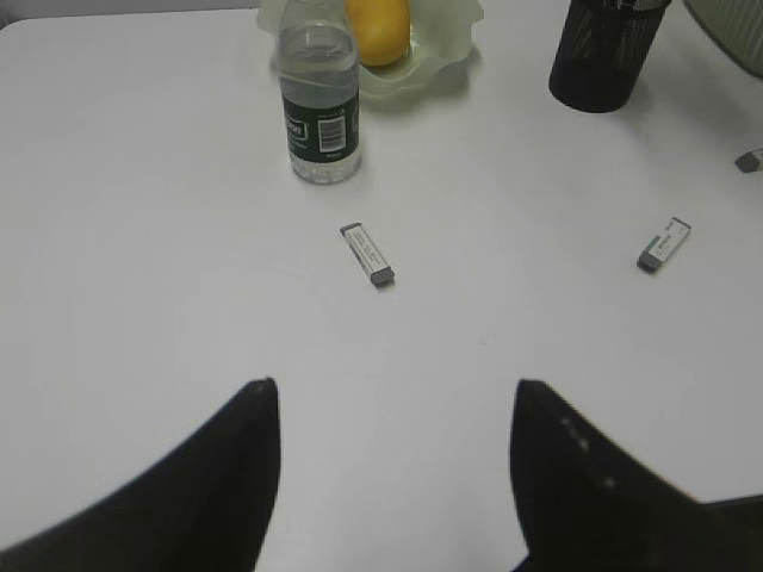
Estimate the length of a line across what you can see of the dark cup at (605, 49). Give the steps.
Actual span ≈ 7.2 cm
Endpoints: (562, 37), (643, 60)
Span in the image = √((643 − 562)² + (60 − 37)²) = 84 px
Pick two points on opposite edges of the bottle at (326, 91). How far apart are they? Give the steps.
Actual span ≈ 5.6 cm
Endpoints: (282, 92), (358, 91)
Span in the image = √((358 − 282)² + (92 − 91)²) = 76 px
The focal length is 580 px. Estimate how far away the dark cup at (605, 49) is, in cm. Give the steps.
Distance = focal length × actual span / span in the image = 580 × 7.2 / 84 = 49.7 cm
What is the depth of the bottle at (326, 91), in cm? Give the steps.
Distance = focal length × actual span / span in the image = 580 × 5.6 / 76 = 42.7 cm
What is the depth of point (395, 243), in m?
0.446
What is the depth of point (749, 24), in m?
0.577
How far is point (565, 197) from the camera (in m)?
0.481
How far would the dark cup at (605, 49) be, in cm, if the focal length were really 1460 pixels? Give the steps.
Distance = focal length × actual span / span in the image = 1460 × 7.2 / 84 = 125.1 cm
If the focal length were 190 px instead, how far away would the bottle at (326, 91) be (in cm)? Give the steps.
Distance = focal length × actual span / span in the image = 190 × 5.6 / 76 = 14.0 cm
